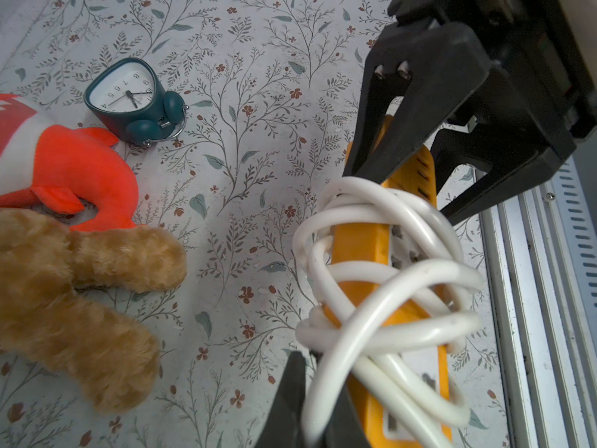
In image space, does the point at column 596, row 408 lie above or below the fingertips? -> The point at column 596, row 408 appears below the fingertips in the picture.
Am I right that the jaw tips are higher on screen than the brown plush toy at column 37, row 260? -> No.
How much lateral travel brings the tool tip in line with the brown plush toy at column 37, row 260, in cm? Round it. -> Looks like 22 cm to the left.
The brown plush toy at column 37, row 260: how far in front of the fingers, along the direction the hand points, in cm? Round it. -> Approximately 10 cm.
